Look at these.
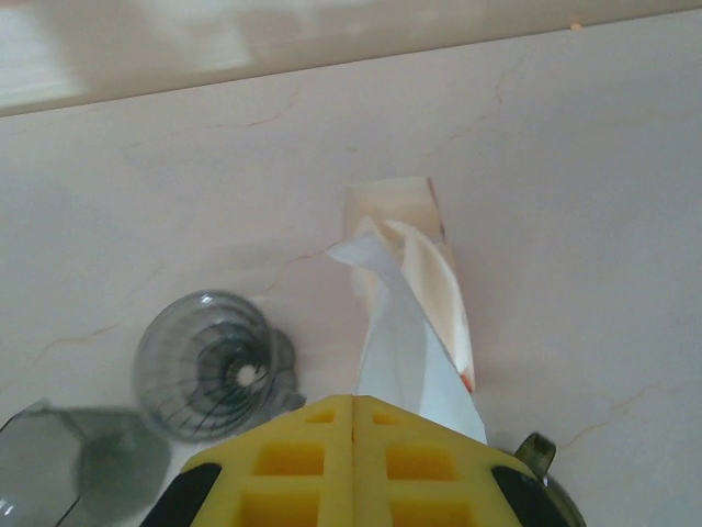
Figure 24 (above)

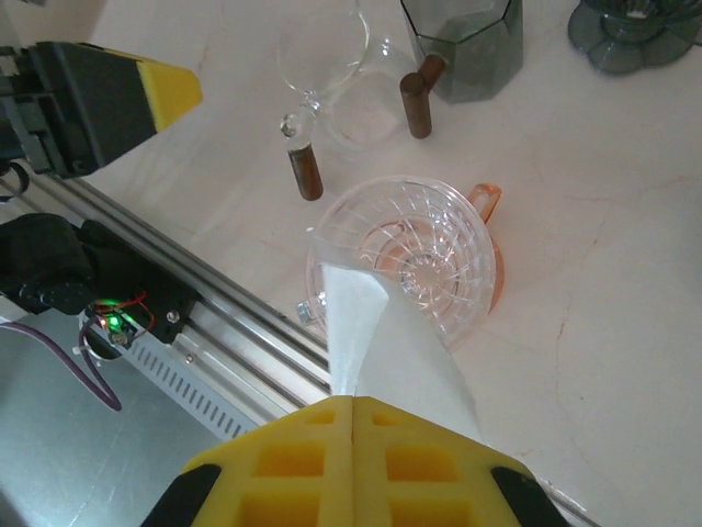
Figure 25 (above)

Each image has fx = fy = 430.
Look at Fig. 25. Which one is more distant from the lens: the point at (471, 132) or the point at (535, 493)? The point at (471, 132), I'd say.
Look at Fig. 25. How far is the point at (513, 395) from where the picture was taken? Roughly 14.0 in from the viewpoint.
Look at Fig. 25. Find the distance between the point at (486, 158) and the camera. The point at (486, 158) sits about 15.0 in away.
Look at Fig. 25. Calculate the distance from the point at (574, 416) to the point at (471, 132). Just about 10.0 in.
